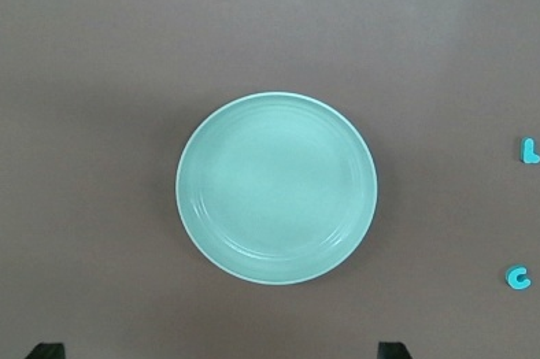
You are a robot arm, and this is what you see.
How wide does the green plate seen at 274,176 measure (m)? Just the number.
0.195
Give me the range from the camera to the blue plus seen at 516,277. (in m) Just the number.
0.556
